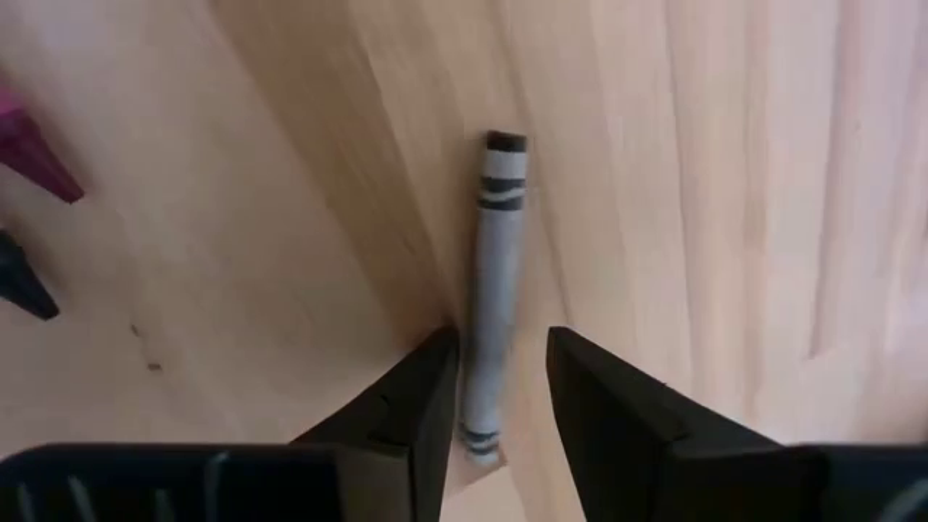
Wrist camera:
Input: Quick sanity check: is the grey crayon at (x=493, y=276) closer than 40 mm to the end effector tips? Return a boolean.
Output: True
